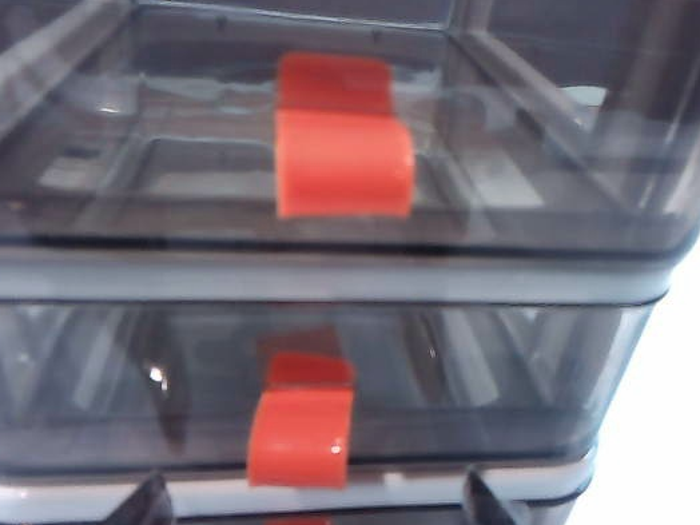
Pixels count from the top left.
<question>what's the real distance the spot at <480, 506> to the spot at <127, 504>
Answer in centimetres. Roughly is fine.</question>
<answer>5 centimetres</answer>
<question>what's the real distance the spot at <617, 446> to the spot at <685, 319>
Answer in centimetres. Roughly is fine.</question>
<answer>10 centimetres</answer>
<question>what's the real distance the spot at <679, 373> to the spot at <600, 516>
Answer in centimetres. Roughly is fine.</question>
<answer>9 centimetres</answer>
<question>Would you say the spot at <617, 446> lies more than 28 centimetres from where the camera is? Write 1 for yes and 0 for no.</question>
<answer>0</answer>
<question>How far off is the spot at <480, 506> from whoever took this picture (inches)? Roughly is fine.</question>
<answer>3 inches</answer>
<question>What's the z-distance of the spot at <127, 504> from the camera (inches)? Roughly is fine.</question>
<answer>3 inches</answer>
